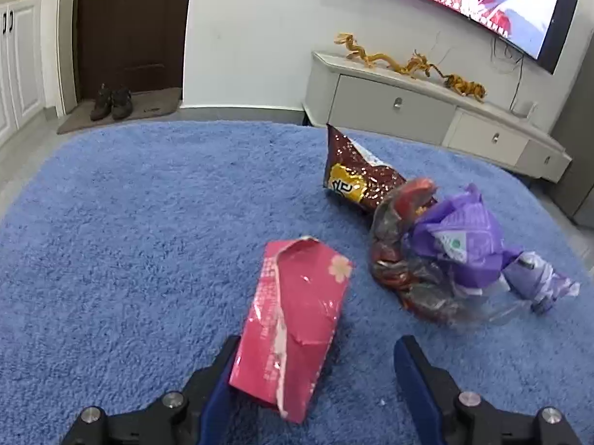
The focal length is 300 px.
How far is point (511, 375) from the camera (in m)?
0.146
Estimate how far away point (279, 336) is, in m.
0.101
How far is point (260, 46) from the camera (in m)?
1.064
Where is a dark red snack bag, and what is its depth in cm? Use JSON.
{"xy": [360, 173], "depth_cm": 18.2}
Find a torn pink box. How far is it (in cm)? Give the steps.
Position in the image: (291, 323)
Edges: (248, 314), (333, 339)
Apparent size = √((333 − 248)² + (339 − 314)²) = 89 px
Real size ≈ 3.3 cm
Depth = focal length × real size ÷ apparent size = 300 × 3.3 ÷ 89 = 11.1 cm
